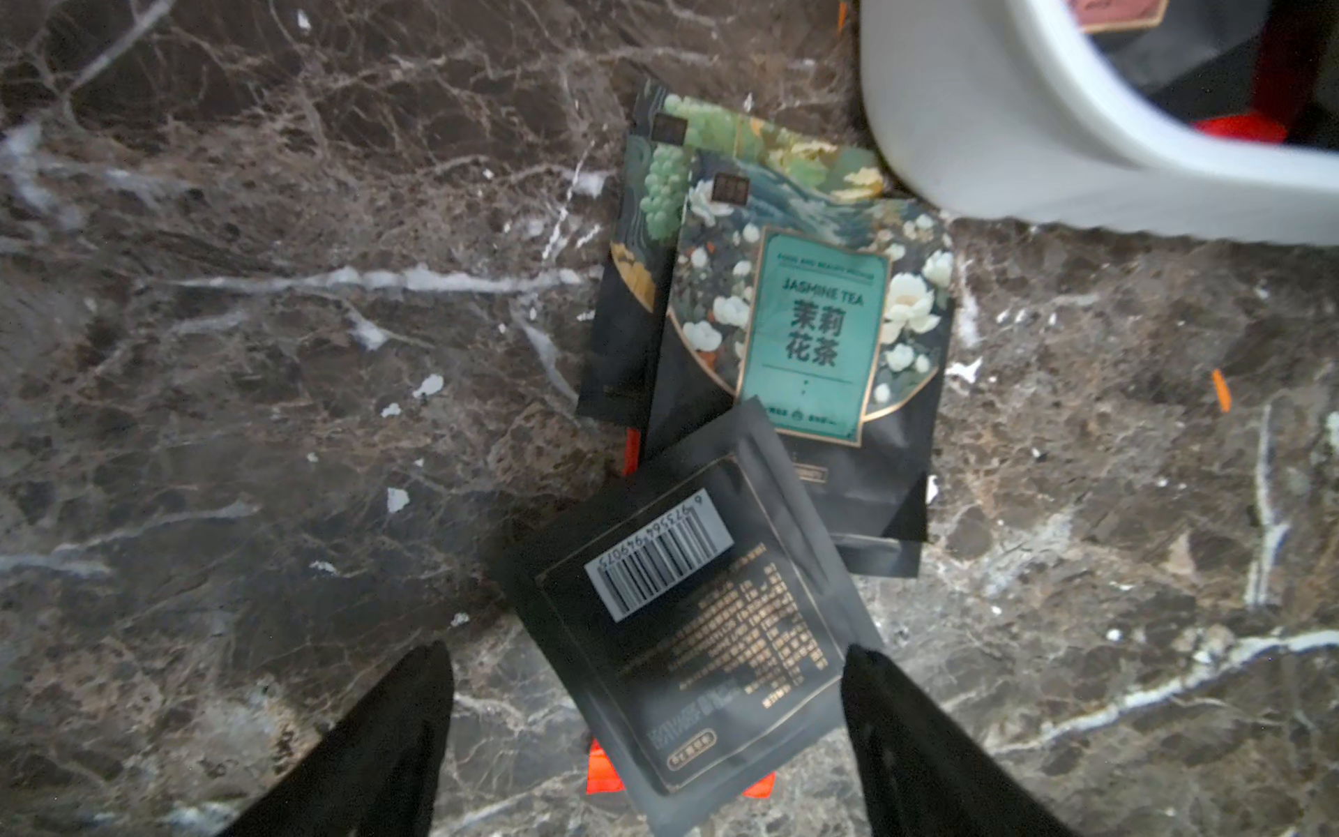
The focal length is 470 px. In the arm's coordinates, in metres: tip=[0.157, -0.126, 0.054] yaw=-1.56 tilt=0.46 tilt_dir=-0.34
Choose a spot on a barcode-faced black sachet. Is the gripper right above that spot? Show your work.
Barcode-faced black sachet: at (696, 616)
Going straight down, the gripper lands at: (642, 614)
Offset right in the picture ≈ 0.014 m
Offset up in the picture ≈ -0.001 m
Picture right, in the arm's axes = (cos(yaw), sin(yaw)) = (cos(-1.56), sin(-1.56)) = (0.011, -1.000)
Picture up, in the arm's axes = (-sin(yaw), cos(yaw)) = (1.000, 0.011)
Move = offset right × picture right + offset up × picture up = 0.014 × (0.011, -1.000) + (-0.001) × (1.000, 0.011) = (-0.001, -0.014) m
New position = tip + move = (0.157, -0.126) + (-0.001, -0.014) = (0.156, -0.140) m
Length of the move = √((-0.001)² + (-0.014)²) = 0.014 m
Lined up (within 0.02 m)? 0.014 < 0.02, so yes
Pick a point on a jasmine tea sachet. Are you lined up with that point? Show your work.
Jasmine tea sachet: at (811, 326)
Going straight down, the gripper lands at: (642, 614)
Offset right in the picture ≈ 0.047 m
Offset up in the picture ≈ 0.068 m
Picture right, in the arm's axes = (cos(yaw), sin(yaw)) = (cos(-1.56), sin(-1.56)) = (0.011, -1.000)
Picture up, in the arm's axes = (-sin(yaw), cos(yaw)) = (1.000, 0.011)
Move = offset right × picture right + offset up × picture up = 0.047 × (0.011, -1.000) + 0.068 × (1.000, 0.011) = (0.069, -0.046) m
New position = tip + move = (0.157, -0.126) + (0.069, -0.046) = (0.226, -0.172) m
Length of the move = √(0.069² + (-0.046)²) = 0.083 m
Lined up (within 0.02 m)? 0.083 ≥ 0.02, so no
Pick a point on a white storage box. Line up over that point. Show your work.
White storage box: at (979, 146)
Going straight down, the gripper lands at: (642, 614)
Offset right in the picture ≈ 0.078 m
Offset up in the picture ≈ 0.106 m
Picture right, in the arm's axes = (cos(yaw), sin(yaw)) = (cos(-1.56), sin(-1.56)) = (0.011, -1.000)
Picture up, in the arm's axes = (-sin(yaw), cos(yaw)) = (1.000, 0.011)
Move = offset right × picture right + offset up × picture up = 0.078 × (0.011, -1.000) + 0.106 × (1.000, 0.011) = (0.107, -0.077) m
New position = tip + move = (0.157, -0.126) + (0.107, -0.077) = (0.264, -0.203) m
Length of the move = √(0.107² + (-0.077)²) = 0.132 m
Already lined up (within 0.02 m)? 0.132 ≥ 0.02, so no
